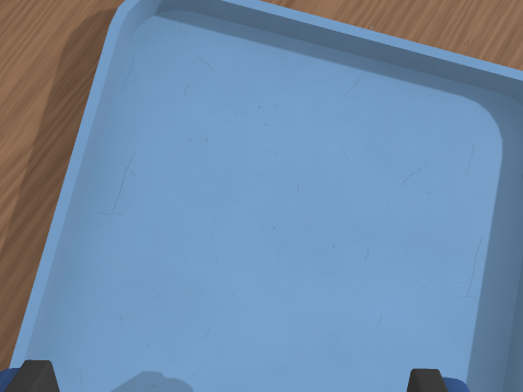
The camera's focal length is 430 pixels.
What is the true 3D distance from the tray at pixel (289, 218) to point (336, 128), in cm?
4.3 cm

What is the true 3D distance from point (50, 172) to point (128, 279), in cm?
5.3 cm

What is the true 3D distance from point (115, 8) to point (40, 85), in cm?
4.4 cm

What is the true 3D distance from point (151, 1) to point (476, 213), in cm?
15.8 cm

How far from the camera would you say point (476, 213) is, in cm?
17.9 cm

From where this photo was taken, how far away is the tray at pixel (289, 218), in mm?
172 mm

